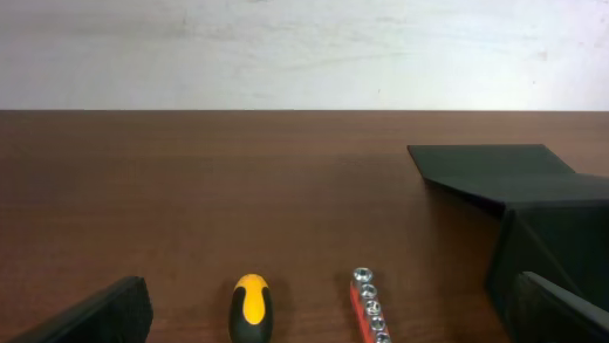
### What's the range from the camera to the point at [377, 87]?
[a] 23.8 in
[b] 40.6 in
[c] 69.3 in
a

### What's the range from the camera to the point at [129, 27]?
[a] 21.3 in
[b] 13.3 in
a

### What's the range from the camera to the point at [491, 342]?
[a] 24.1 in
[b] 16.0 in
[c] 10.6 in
c

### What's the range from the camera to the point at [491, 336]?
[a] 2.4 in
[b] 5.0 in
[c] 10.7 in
c

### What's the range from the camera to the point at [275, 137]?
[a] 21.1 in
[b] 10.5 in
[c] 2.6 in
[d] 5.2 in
a

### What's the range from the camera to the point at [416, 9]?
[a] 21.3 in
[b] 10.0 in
a

